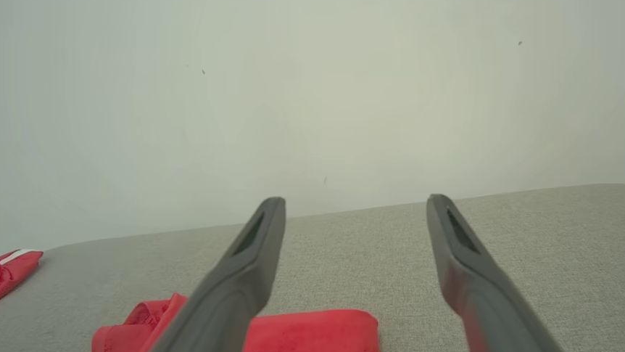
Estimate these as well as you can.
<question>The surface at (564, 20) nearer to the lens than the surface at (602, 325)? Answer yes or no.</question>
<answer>no</answer>
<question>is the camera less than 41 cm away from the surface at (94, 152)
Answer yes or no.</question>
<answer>no</answer>
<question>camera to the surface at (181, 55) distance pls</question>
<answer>approximately 69.9 cm</answer>
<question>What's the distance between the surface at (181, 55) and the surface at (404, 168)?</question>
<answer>approximately 47.0 cm</answer>
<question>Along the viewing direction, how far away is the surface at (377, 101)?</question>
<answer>approximately 64.3 cm</answer>
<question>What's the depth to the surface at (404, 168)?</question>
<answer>approximately 67.2 cm</answer>
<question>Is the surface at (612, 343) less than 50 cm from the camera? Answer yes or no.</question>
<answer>yes</answer>
